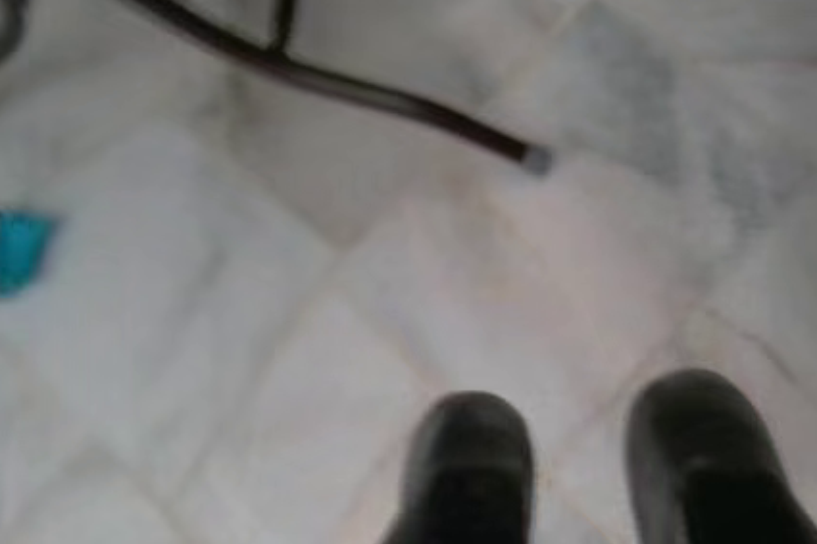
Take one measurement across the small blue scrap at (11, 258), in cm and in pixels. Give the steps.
Physical span ≈ 9.5 cm
Endpoints: (0, 298), (25, 209)
Span in pixels = √((25 - 0)² + (298 - 209)²) = 92 px
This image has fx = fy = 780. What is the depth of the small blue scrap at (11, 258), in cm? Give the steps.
Distance = focal length · physical span / span in pixels = 780 · 9.5 / 92 = 80.5 cm
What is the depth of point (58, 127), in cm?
81.0
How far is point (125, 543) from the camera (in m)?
0.703
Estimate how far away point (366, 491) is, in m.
0.663
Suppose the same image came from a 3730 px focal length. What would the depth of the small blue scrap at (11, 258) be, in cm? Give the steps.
Distance = focal length · physical span / span in pixels = 3730 · 9.5 / 92 = 385.2 cm
